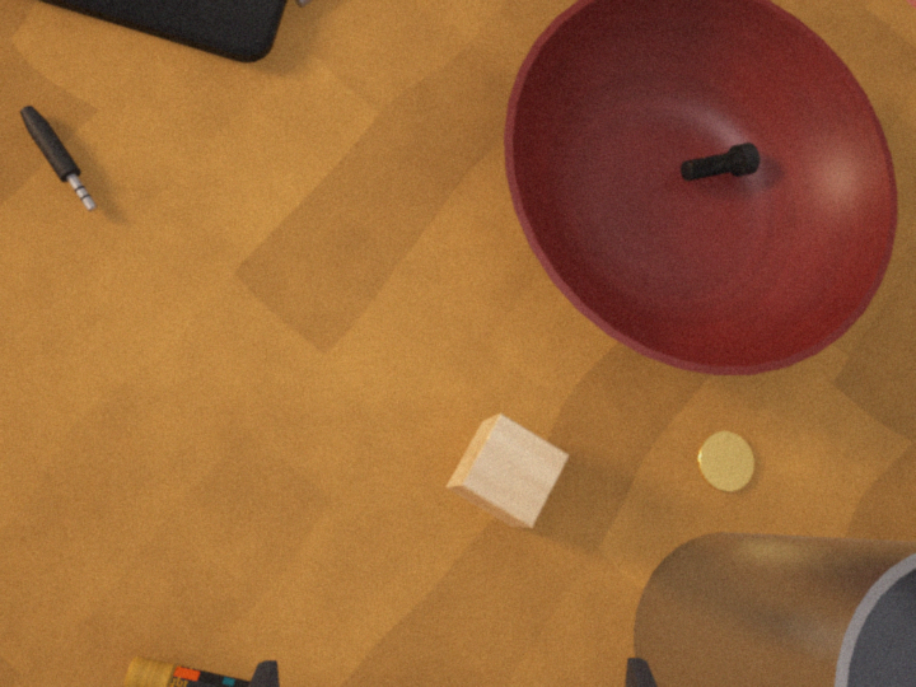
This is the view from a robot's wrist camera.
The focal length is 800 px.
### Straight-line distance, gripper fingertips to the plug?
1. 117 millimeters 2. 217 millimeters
2

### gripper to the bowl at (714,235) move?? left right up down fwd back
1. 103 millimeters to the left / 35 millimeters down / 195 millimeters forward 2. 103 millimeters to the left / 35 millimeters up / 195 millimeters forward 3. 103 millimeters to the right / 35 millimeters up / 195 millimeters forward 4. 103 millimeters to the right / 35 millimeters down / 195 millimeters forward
3

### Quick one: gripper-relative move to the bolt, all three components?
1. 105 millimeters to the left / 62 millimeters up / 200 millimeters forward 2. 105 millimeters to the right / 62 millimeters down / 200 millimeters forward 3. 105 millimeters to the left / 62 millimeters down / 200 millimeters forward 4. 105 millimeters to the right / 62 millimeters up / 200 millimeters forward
4

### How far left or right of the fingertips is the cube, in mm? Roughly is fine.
18 millimeters to the right

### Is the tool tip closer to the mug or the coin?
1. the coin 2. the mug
2

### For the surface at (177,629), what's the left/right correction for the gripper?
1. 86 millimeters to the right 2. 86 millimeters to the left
2

